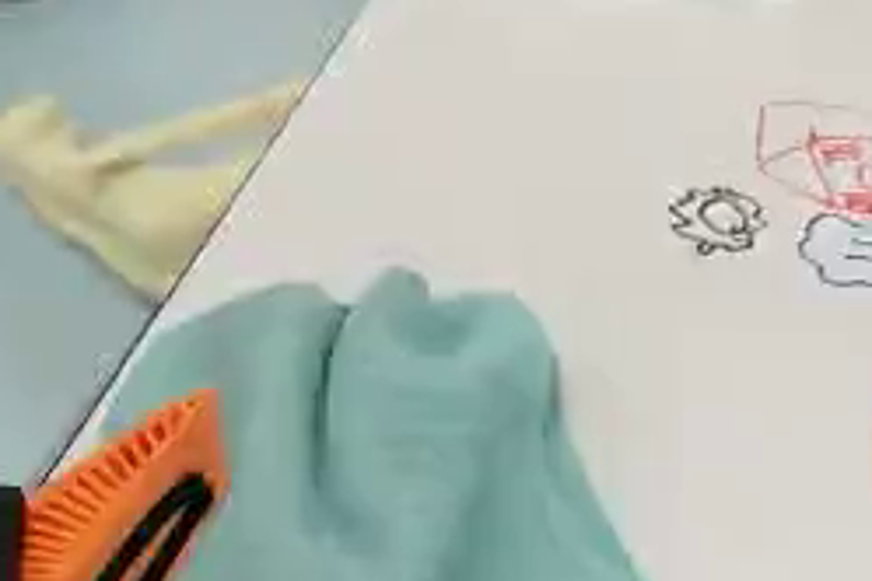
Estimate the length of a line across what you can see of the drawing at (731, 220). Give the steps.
Physical size ~ 4.7 cm
Opposite edges: (674, 220), (765, 220)
Size in the image = 765 - 674 = 91 px
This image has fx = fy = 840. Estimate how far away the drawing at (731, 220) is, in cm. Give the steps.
Distance = focal length * physical size / size in the image = 840 * 4.7 / 91 = 43.4 cm
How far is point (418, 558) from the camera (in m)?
0.261
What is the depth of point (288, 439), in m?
0.273
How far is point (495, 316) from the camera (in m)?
0.336
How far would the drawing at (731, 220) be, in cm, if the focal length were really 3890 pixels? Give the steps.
Distance = focal length * physical size / size in the image = 3890 * 4.7 / 91 = 200.9 cm
